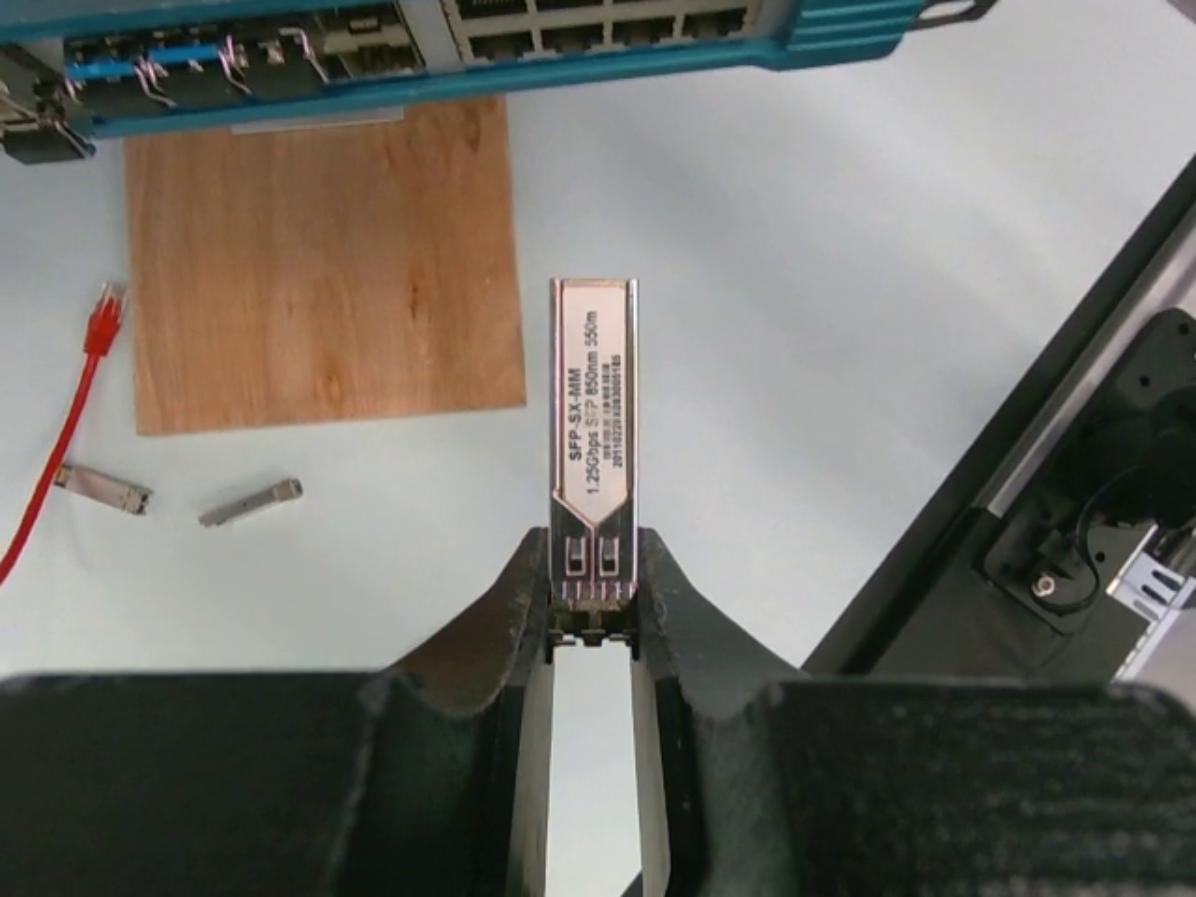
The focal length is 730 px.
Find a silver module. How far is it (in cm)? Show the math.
Location: (595, 313)
Edges: (594, 281), (594, 612)
Span in the image = 612 - 281 = 331 px
Physical span ≈ 5.5 cm
Depth = focal length * physical span / span in the image = 730 * 5.5 / 331 = 12.1 cm
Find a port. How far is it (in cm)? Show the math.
Location: (580, 38)
Edges: (542, 42), (602, 37)
Span in the image = sqrt((602 - 542)^2 + (42 - 37)^2) = 60 px
Physical span ≈ 1.2 cm
Depth = focal length * physical span / span in the image = 730 * 1.2 / 60 = 14.6 cm
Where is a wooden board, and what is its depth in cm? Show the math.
Location: (326, 271)
Edges: (133, 282), (513, 252)
Span in the image = sqrt((513 - 133)^2 + (282 - 252)^2) = 381 px
Physical span ≈ 21.7 cm
Depth = focal length * physical span / span in the image = 730 * 21.7 / 381 = 41.6 cm
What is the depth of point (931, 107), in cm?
44.1
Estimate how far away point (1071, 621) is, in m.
0.423
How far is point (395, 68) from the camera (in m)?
0.146
